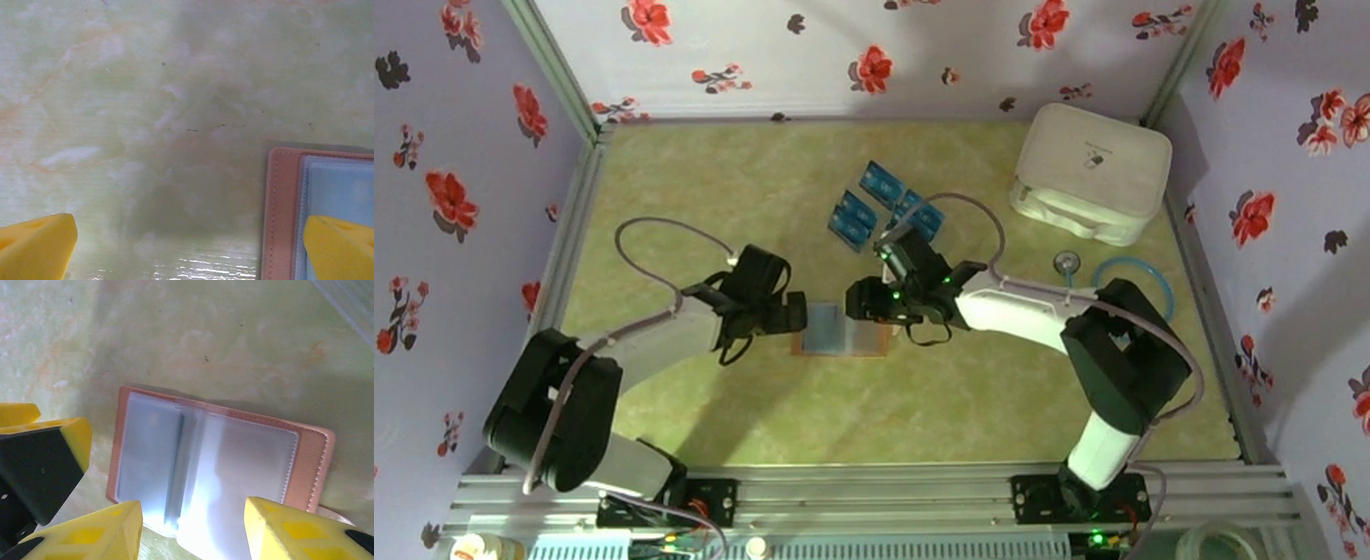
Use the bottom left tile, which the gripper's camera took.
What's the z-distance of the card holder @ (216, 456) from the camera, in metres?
Somewhere near 0.147 metres.
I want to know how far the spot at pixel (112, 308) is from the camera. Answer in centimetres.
20.4 centimetres or so.
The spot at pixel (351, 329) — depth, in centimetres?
It's about 11.1 centimetres away.
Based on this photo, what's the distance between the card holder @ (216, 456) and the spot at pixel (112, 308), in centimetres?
Close to 16.2 centimetres.
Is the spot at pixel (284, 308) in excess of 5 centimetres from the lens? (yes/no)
Yes.
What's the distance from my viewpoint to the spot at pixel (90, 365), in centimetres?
Depth: 22.4 centimetres.
